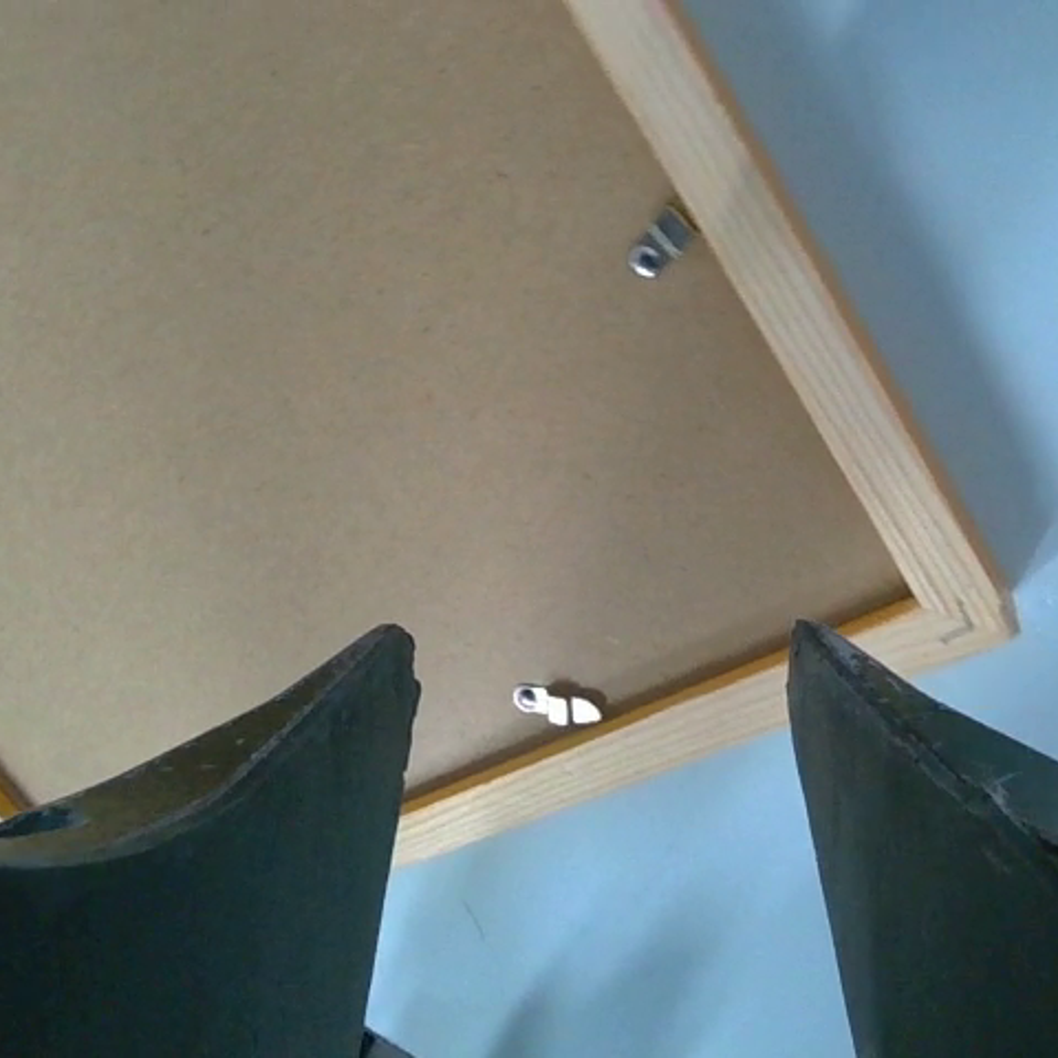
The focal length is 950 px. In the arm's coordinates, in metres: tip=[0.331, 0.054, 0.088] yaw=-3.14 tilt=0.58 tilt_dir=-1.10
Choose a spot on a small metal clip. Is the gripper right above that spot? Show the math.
Small metal clip: at (668, 232)
Going straight down, the gripper lands at: (695, 493)
Gap right in the image: about -0.007 m
Gap up in the image: about 0.057 m
Image right, in the arm's axes = (cos(yaw), sin(yaw)) = (cos(-3.14), sin(-3.14)) = (-1.000, -0.002)
Image up, in the arm's axes = (-sin(yaw), cos(yaw)) = (0.002, -1.000)
Move = gap right * image right + gap up * image up = -0.007 * (-1.000, -0.002) + 0.057 * (0.002, -1.000) = (0.007, -0.057) m
Goal = tip + move = (0.331, 0.054) + (0.007, -0.057) = (0.338, -0.003) m
Distance to move = sqrt(0.007^2 + (-0.057)^2) = 0.057 m
Lined up (within 0.02 m)? 0.057 >= 0.02, so no
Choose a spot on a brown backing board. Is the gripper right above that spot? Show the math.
Brown backing board: at (170, 336)
Going straight down, the gripper lands at: (695, 493)
Gap right in the image: about -0.136 m
Gap up in the image: about 0.030 m
Image right, in the arm's axes = (cos(yaw), sin(yaw)) = (cos(-3.14), sin(-3.14)) = (-1.000, -0.002)
Image up, in the arm's axes = (-sin(yaw), cos(yaw)) = (0.002, -1.000)
Move = gap right * image right + gap up * image up = -0.136 * (-1.000, -0.002) + 0.030 * (0.002, -1.000) = (0.136, -0.030) m
Goal = tip + move = (0.331, 0.054) + (0.136, -0.030) = (0.467, 0.024) m
Distance to move = sqrt(0.136^2 + (-0.030)^2) = 0.139 m
Lined up (within 0.02 m)? 0.139 >= 0.02, so no
